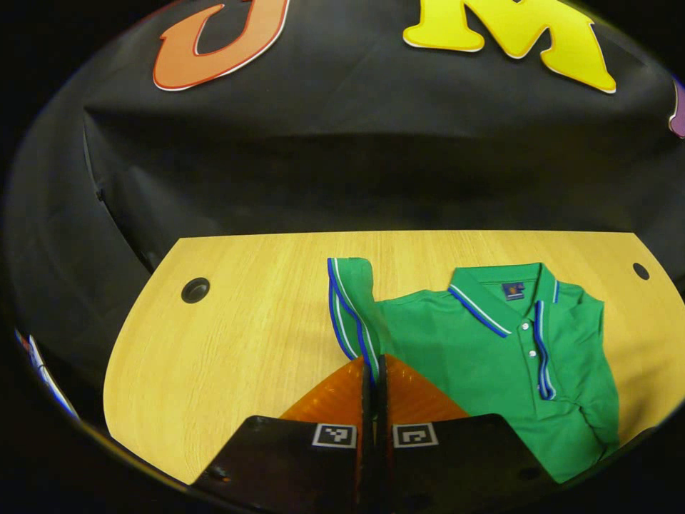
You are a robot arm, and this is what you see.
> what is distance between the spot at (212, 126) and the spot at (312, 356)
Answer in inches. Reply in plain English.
The actual distance between the spot at (212, 126) and the spot at (312, 356) is close to 13.4 in.
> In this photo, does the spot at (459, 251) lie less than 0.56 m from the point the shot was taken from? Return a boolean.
true
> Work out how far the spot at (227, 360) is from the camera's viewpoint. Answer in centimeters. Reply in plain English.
Seen from the camera, the spot at (227, 360) lies at a depth of 19.6 cm.
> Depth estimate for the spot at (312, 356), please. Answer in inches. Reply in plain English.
From where the picture was taken, the spot at (312, 356) is about 7.7 in away.
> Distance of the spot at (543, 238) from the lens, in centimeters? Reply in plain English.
Along the camera's viewing axis, the spot at (543, 238) is 28.2 cm out.
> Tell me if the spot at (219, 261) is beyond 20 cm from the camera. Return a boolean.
true
